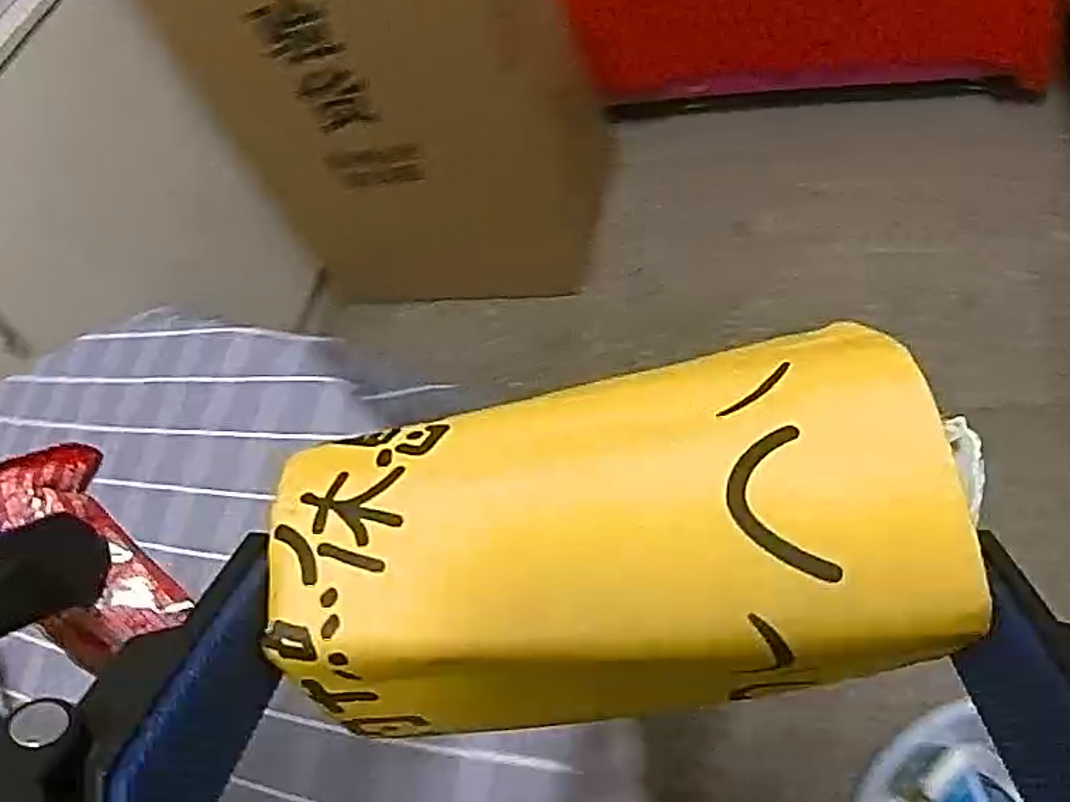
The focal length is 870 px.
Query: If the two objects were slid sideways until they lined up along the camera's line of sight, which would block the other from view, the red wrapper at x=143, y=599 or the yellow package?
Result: the yellow package
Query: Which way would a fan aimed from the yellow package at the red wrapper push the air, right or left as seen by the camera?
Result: left
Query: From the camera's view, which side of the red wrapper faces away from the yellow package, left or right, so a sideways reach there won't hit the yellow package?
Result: left
